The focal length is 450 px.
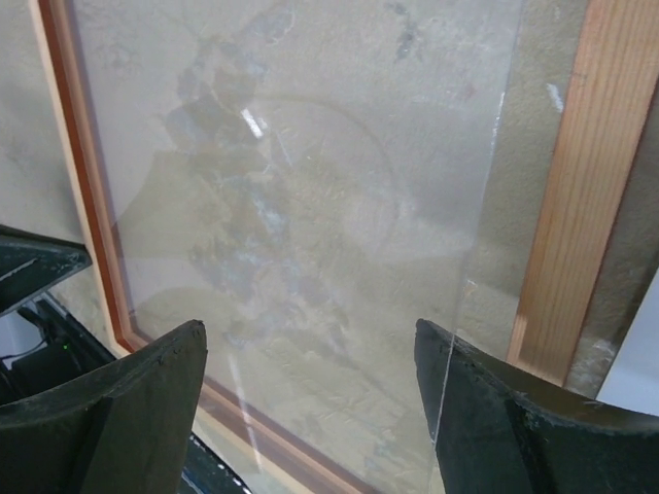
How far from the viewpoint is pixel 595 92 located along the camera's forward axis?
4.83 inches

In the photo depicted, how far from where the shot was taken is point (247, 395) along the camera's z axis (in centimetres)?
30.0

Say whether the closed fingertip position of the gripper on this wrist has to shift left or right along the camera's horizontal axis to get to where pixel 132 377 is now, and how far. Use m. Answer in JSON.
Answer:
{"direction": "left", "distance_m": 0.034}

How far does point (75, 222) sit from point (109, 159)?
0.372ft

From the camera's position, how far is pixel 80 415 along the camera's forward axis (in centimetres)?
6.8

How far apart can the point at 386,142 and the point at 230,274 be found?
0.448ft

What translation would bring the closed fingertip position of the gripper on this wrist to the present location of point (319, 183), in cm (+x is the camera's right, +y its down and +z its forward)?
(0.3, -5.6, 5.1)

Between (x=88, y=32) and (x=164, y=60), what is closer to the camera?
(x=164, y=60)

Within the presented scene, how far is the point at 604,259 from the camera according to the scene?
0.138 meters

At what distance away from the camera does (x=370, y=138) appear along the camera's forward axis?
0.175m

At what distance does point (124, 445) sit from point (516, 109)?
0.452ft

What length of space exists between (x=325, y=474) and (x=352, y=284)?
0.136 metres

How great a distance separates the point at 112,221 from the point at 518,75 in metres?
0.304

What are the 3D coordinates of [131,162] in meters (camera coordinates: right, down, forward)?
(-0.133, -0.057, 0.294)

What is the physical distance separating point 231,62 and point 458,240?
132 millimetres

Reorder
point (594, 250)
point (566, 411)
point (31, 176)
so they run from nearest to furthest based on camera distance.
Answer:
point (566, 411) < point (594, 250) < point (31, 176)

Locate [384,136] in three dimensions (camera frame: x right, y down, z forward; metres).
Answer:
(0.021, -0.042, 0.171)

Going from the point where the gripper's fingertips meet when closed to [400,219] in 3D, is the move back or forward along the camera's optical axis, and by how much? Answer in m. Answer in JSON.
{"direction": "forward", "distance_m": 0.031}

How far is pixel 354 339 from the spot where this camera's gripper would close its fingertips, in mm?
74

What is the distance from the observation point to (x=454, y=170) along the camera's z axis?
0.519 ft

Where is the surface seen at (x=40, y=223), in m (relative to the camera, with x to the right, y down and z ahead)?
(-0.301, -0.024, 0.452)

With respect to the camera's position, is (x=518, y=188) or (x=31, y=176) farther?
(x=31, y=176)

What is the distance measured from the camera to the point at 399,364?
205 millimetres

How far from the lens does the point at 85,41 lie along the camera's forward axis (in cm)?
28.0

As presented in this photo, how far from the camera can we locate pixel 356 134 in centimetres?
17.8

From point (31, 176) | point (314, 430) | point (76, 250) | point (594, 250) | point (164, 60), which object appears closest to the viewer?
point (594, 250)

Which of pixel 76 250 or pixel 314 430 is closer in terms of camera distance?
pixel 314 430
